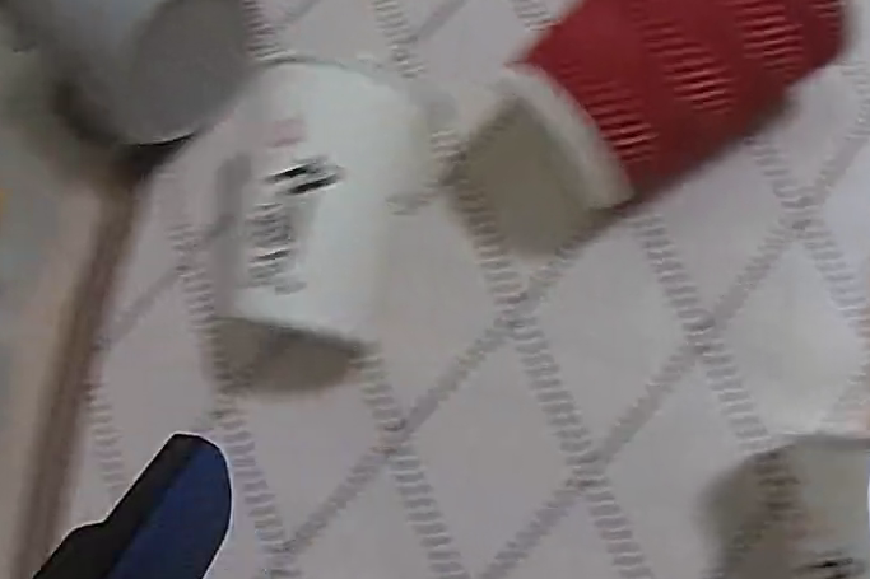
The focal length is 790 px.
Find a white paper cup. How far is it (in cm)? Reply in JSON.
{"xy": [331, 132], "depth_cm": 26.4}
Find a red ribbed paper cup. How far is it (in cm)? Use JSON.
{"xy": [720, 12], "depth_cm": 27.3}
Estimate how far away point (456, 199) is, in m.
0.320
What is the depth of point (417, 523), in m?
0.266
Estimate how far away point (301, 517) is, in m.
0.268
